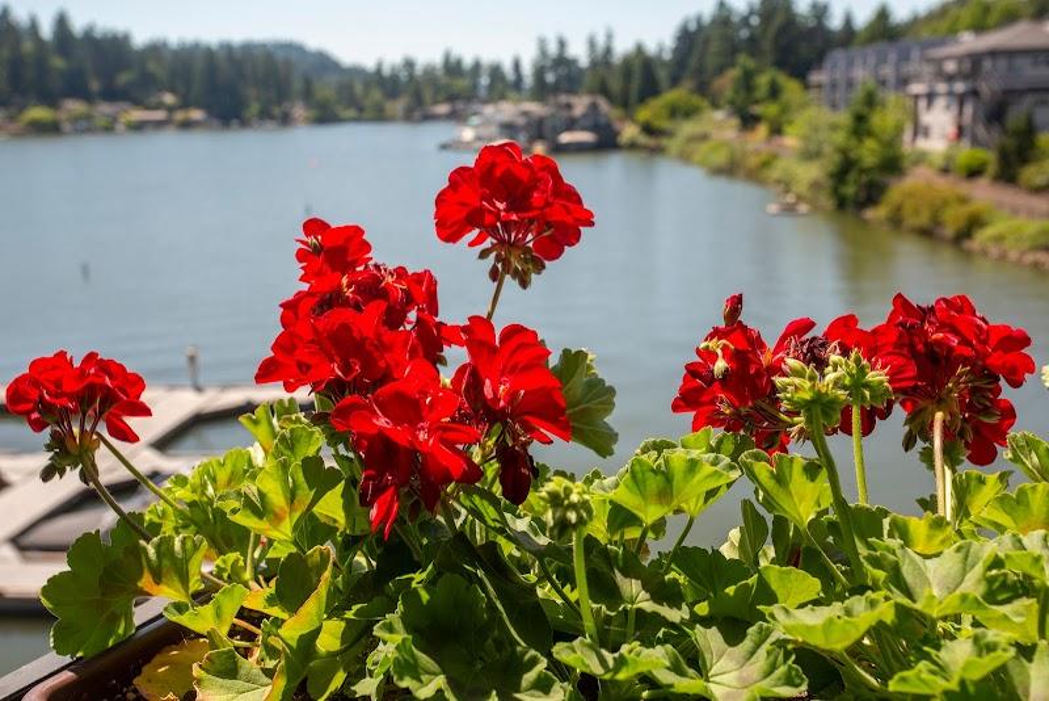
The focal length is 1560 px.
Query: Which is the closer of the two, the green leaf at (833, 621) or the spot at pixel (493, 444)?
Result: the green leaf at (833, 621)
Query: From where this photo was taken, how far away is the red geranium flower at (512, 397)? Report lengths in meters.
Result: 1.026 metres
Query: The flower stem at (837, 496) — depth? Report lengths in meters.
Result: 1.013 metres
Query: Estimate depth: the spot at pixel (380, 466). Report lengths in meters.
Result: 0.980 metres
